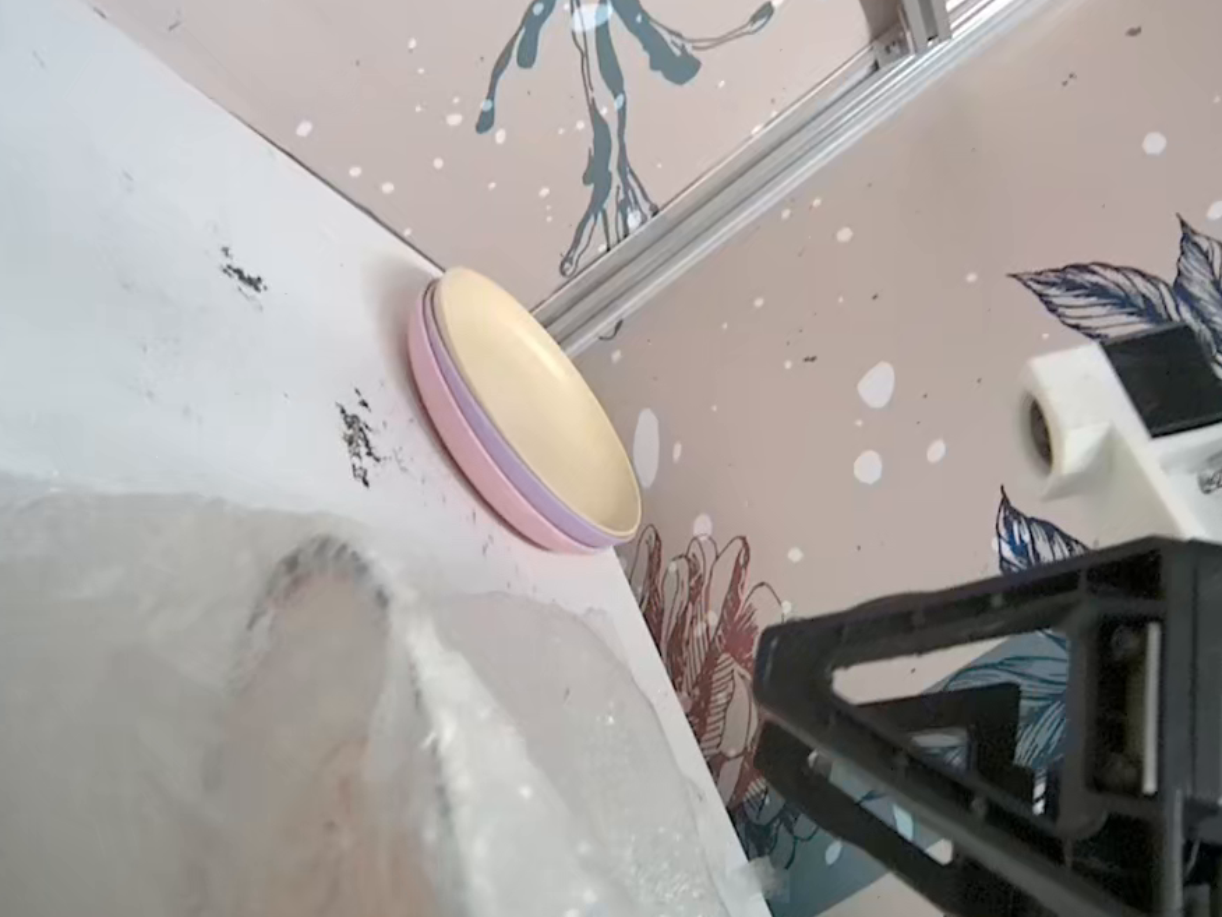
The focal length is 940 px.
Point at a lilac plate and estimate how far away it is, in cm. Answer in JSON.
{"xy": [518, 478], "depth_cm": 53.0}
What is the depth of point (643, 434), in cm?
81.7
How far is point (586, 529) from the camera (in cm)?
56.3
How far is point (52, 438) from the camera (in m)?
0.301
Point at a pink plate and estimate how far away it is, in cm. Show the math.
Pixel: (441, 409)
Opposite edges: (406, 332), (553, 550)
Span in pixels = sqrt((553 - 406)^2 + (550 - 332)^2) = 263 px
Actual span ≈ 14.9 cm
Distance from the camera = focal length * actual span / span in pixels = 940 * 14.9 / 263 = 53.3 cm
